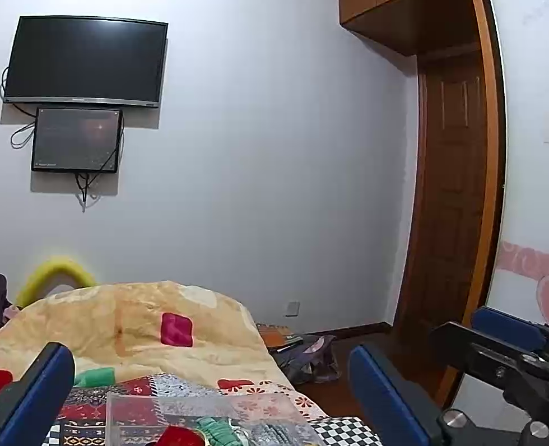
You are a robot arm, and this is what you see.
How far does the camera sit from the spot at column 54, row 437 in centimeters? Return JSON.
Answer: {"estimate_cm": 32.5}
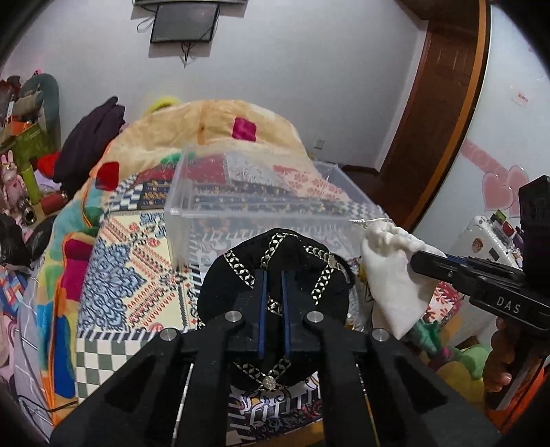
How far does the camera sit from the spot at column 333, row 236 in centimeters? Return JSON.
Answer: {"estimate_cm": 23.6}
